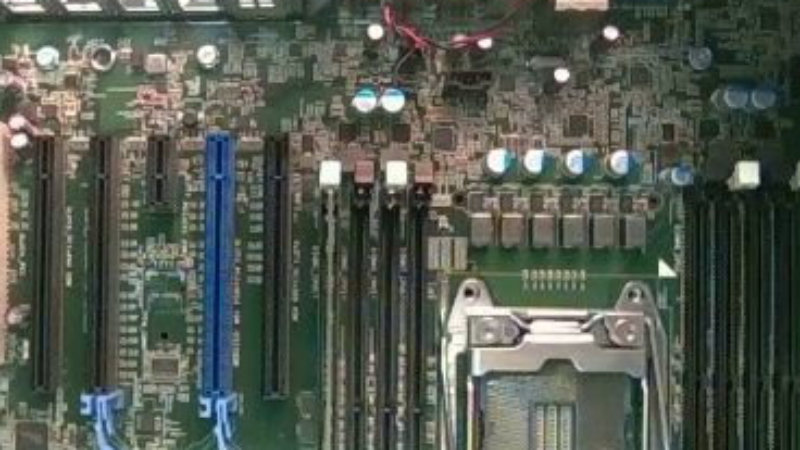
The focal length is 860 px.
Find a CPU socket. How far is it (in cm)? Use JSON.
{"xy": [553, 446], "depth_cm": 29.5}
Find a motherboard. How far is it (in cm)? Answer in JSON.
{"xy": [457, 320], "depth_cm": 29.9}
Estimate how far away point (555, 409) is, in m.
0.29
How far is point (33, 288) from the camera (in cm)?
30.2
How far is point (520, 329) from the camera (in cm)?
29.5
